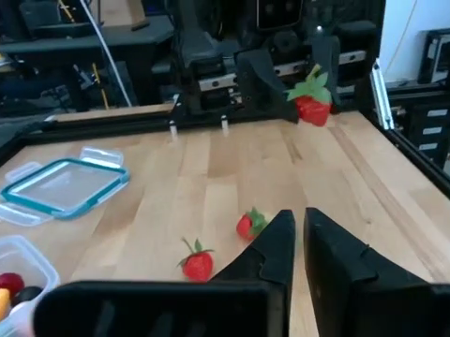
Work out how much the end effector should move sideways and vertically to point at the strawberry at (197, 263). Answer in millimeters. Number only. Use signs: + is right and up.
=> [-84, -136]
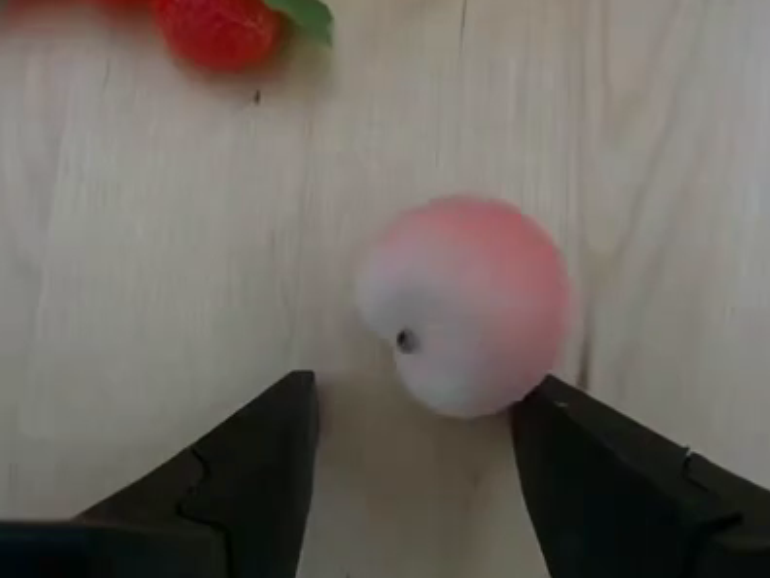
Work out how much the end effector should move sideways and vertically to point at the pink ball at (461, 283). Answer in millimeters. Number only. Count right and up as positive.
=> [7, 26]
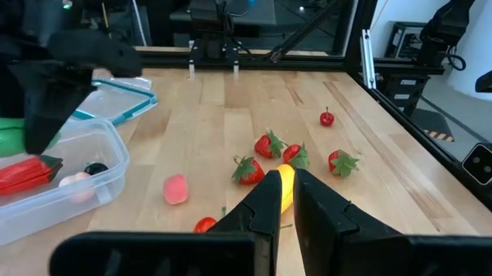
Work out how much the end effector should move sideways and vertically to point at the pink ball at (175, 185). Answer in millimeters. Number only. Use signs: + is right and up.
=> [-109, -95]
